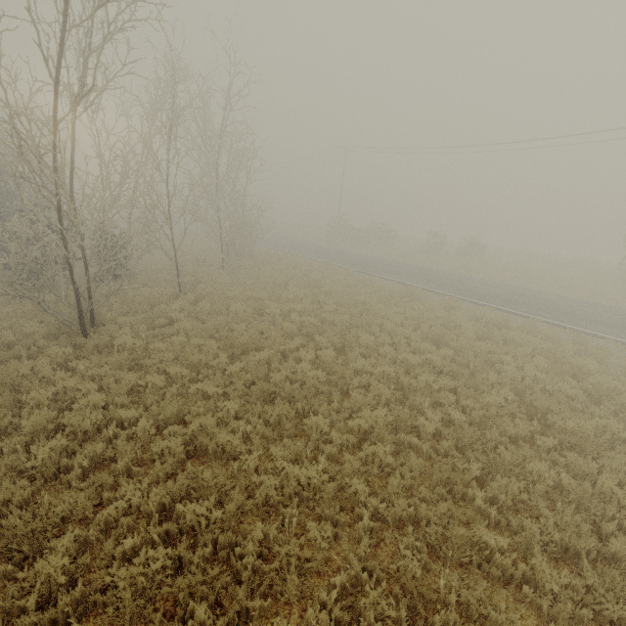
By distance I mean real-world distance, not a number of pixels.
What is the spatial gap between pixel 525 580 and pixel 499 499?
46.4 inches

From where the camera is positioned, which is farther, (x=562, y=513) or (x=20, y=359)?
(x=20, y=359)

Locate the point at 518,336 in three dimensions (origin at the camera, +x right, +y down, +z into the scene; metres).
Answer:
(7.75, 0.90, 11.78)

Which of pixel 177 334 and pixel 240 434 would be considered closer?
pixel 240 434

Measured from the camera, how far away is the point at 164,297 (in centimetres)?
1391

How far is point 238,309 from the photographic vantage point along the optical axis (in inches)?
531

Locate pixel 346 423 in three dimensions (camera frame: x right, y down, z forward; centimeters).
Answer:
(78, 255, 726)

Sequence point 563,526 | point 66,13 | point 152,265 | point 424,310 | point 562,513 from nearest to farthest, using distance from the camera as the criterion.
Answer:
point 563,526, point 562,513, point 66,13, point 424,310, point 152,265

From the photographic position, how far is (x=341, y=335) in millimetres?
11867

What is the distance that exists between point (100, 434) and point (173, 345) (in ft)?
12.6

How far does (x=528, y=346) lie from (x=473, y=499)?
26.9 feet

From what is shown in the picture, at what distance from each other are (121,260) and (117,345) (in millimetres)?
8097

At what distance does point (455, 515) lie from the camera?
16.2 feet

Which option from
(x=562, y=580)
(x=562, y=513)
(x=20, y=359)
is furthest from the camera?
(x=20, y=359)

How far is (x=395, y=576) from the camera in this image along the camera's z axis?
4301 millimetres

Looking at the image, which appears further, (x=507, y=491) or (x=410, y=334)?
(x=410, y=334)

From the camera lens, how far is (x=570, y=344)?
1163cm

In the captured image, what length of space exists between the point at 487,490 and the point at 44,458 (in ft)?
25.0

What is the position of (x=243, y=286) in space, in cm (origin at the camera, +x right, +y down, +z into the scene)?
(-392, -151, 1756)

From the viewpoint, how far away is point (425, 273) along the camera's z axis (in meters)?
23.7

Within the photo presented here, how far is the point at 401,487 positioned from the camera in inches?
224

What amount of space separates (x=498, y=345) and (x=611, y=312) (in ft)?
32.2
